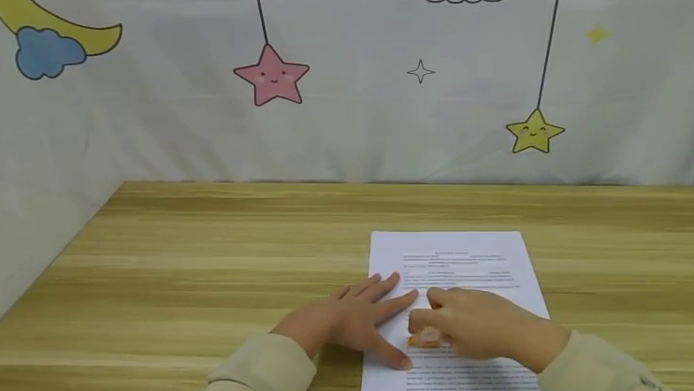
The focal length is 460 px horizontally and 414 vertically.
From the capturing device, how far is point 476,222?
681mm

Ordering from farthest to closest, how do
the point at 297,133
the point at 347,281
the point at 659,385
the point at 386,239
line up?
the point at 297,133, the point at 386,239, the point at 347,281, the point at 659,385

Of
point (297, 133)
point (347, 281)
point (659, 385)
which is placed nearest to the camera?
point (659, 385)

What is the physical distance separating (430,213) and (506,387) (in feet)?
1.017

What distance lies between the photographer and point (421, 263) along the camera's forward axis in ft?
2.015

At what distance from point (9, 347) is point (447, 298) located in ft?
1.596

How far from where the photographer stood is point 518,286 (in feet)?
1.863

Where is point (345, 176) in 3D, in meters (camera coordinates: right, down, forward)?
(-0.001, -0.036, 0.779)

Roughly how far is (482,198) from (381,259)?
0.744ft

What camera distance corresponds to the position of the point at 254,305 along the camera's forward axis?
22.76 inches

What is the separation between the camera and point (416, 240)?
654 mm

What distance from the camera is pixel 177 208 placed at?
0.752m

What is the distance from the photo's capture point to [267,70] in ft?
2.195

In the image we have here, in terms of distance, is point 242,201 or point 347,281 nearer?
point 347,281

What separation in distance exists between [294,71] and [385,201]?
0.264 m

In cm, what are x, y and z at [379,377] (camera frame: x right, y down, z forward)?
(3.6, 21.1, 49.1)

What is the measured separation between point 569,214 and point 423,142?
259mm

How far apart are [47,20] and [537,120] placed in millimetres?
701

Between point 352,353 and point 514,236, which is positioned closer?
point 352,353

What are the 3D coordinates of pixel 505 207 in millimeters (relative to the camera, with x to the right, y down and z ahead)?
(253, 21, 711)

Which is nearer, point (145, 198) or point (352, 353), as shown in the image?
point (352, 353)

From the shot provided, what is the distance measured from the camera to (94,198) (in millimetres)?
744

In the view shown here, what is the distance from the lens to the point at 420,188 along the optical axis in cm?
77.2
